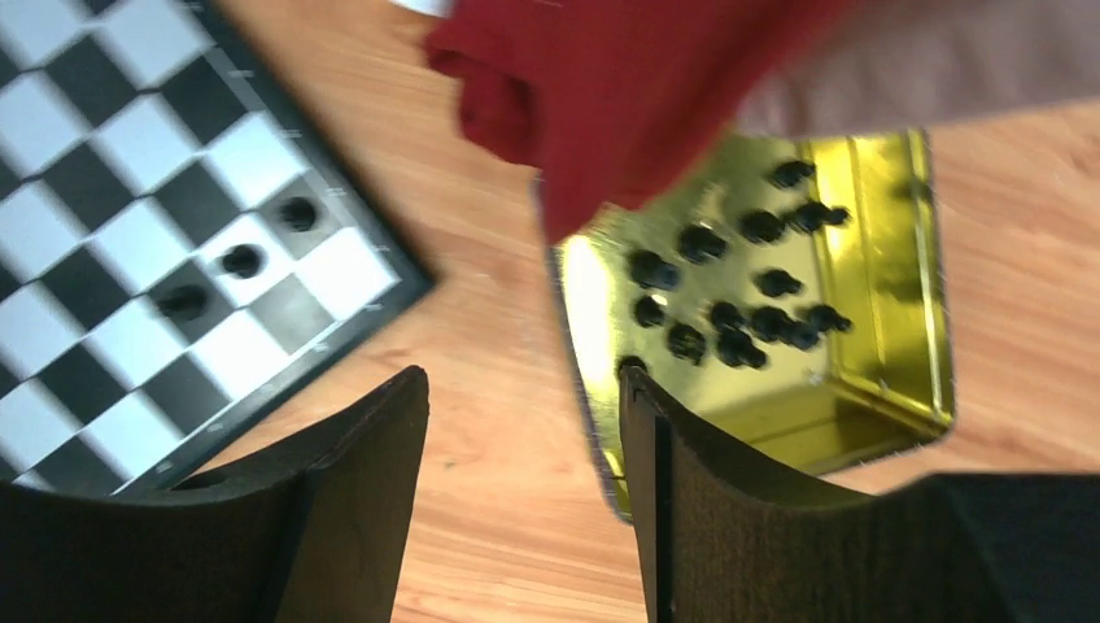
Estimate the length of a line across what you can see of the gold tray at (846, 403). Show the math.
Physical span ≈ 17.4 cm
Edges: (573, 352), (939, 265)
Span in the image = √((939 - 573)² + (352 - 265)²) = 376 px
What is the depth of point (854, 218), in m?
0.291
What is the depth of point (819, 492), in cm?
6.7
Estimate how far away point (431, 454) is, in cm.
29.4
